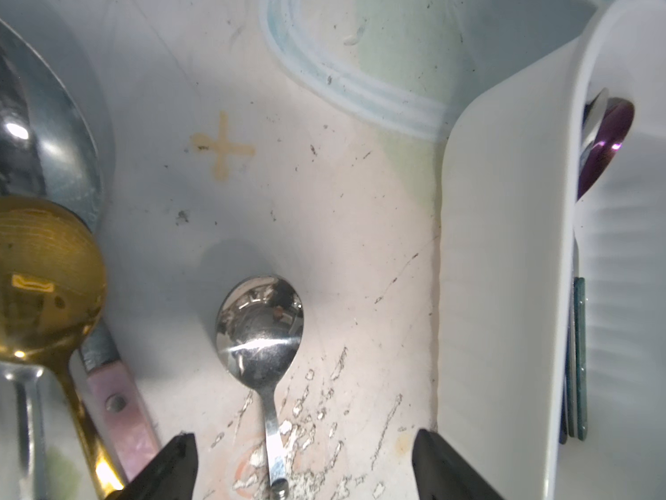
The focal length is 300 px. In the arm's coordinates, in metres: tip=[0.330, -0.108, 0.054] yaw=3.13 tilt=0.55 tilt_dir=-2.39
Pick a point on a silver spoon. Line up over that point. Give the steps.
Silver spoon: pixel (259, 319)
Going straight down, the gripper lands at: (276, 384)
Gap right in the image ≈ -0.010 m
Gap up in the image ≈ 0.030 m
Image right, in the arm's axes = (cos(yaw), sin(yaw)) = (cos(3.13), sin(3.13)) = (-1.000, 0.012)
Image up, in the arm's axes = (-sin(yaw), cos(yaw)) = (-0.012, -1.000)
Move = gap right * image right + gap up * image up = -0.010 * (-1.000, 0.012) + 0.030 * (-0.012, -1.000) = (0.010, -0.030) m
Target = tip + move = (0.330, -0.108) + (0.010, -0.030) = (0.340, -0.138) m
Length of the move = sqrt(0.010^2 + (-0.030)^2) = 0.032 m
Lined up before the move (within 0.02 m)? 0.032 >= 0.02, so no
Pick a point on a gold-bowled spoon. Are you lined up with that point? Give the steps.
Gold-bowled spoon: pixel (13, 263)
Going straight down, the gripper lands at: (276, 384)
Gap right in the image ≈ -0.078 m
Gap up in the image ≈ 0.051 m
Image right, in the arm's axes = (cos(yaw), sin(yaw)) = (cos(3.13), sin(3.13)) = (-1.000, 0.012)
Image up, in the arm's axes = (-sin(yaw), cos(yaw)) = (-0.012, -1.000)
Move = gap right * image right + gap up * image up = -0.078 * (-1.000, 0.012) + 0.051 * (-0.012, -1.000) = (0.077, -0.052) m
Target = tip + move = (0.330, -0.108) + (0.077, -0.052) = (0.407, -0.160) m
Length of the move = sqrt(0.077^2 + (-0.052)^2) = 0.093 m
Lined up (within 0.02 m)? 0.093 >= 0.02, so no
